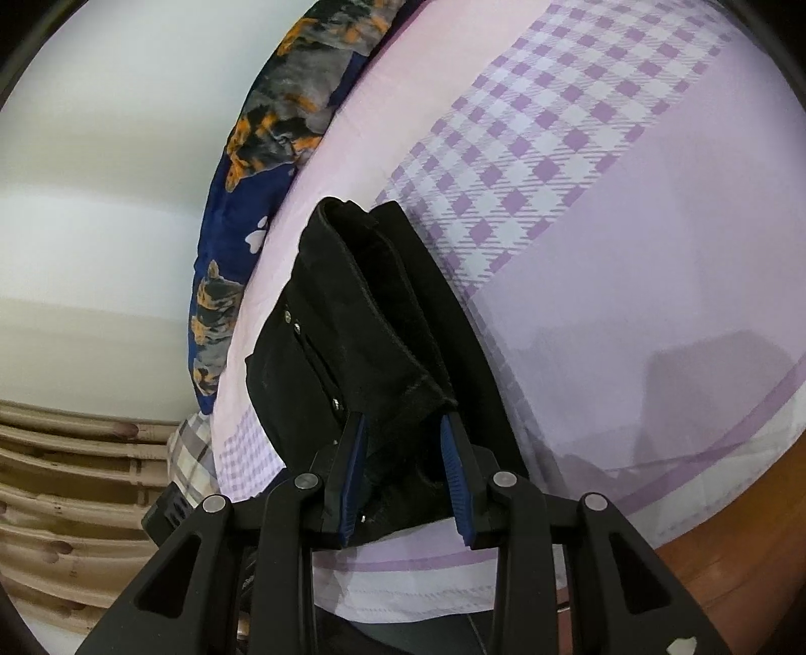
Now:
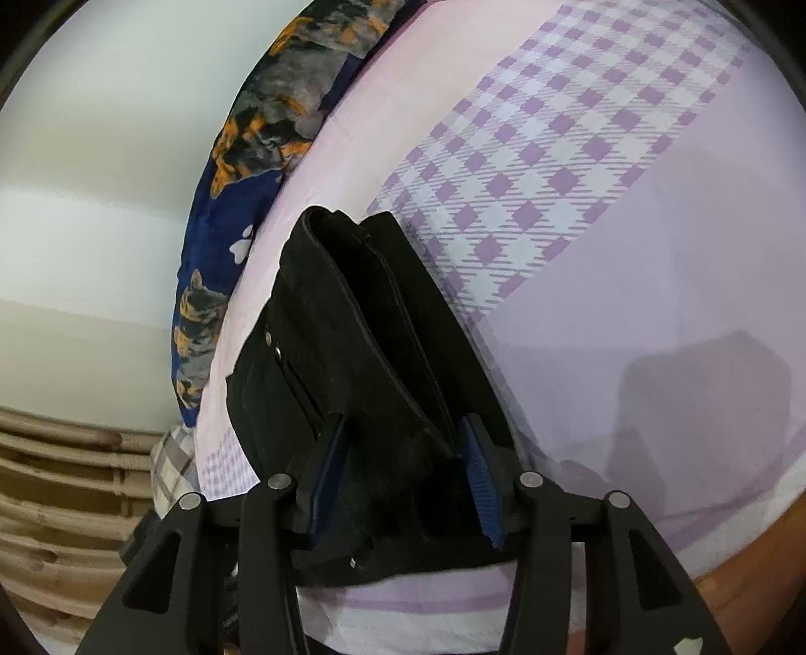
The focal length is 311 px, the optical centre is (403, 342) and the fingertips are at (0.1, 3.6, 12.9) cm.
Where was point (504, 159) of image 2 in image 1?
[496, 152]
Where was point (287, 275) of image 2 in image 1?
[305, 259]
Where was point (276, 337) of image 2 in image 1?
[295, 315]
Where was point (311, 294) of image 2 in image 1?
[326, 276]
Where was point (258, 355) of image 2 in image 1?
[277, 335]
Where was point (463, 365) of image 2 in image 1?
[460, 334]
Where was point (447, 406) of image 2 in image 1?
[447, 373]
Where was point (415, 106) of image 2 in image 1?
[417, 103]
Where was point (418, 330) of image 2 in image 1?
[423, 307]
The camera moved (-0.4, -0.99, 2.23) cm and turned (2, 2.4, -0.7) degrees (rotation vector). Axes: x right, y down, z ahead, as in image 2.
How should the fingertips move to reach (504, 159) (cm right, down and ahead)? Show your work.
Match in image 1: (496, 152)
Lens distortion: significant, but it mostly cancels in the depth
Without the rotation = (496, 152) rotated by (-2, -2.4, 0.7) degrees = (482, 170)
Shift in x = 482 - 504 = -22 px
Pixels from centre = 482 - 403 = 79 px
Depth = (focal length * move right - pixels from centre * move ahead) / shift = (311 * (-0.4) - 79 * 2.23) / (-22) = (-124.4 - 176.17) / (-22) = -300.57 / (-22) = 13.7 cm
Right of the camera ~ 5.3 cm
Down from the camera ~ -9.6 cm
Offset = (right, down, depth) - fingertips = (5.3, -9.6, 13.7) - (0.1, 3.6, 12.9) = (5.2, -13.2, 0.8) cm
Between the fingers? no
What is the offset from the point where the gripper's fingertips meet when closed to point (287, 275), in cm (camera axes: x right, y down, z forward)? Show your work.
Match in image 1: (305, 259)
Lens distortion: small
Without the rotation = (305, 259) rotated by (-2, -2.4, 0.7) degrees = (292, 268)
Shift in y = 268 - 275 = -7 px, too small to triangulate
Depth ~ 15.9 cm
Right of the camera ~ -6.3 cm
Down from the camera ~ -3.6 cm
Offset = (right, down, depth) - fingertips = (-6.3, -3.6, 15.9) - (0.1, 3.6, 12.9) = (-6.4, -7.2, 3.0) cm
Between the fingers? no
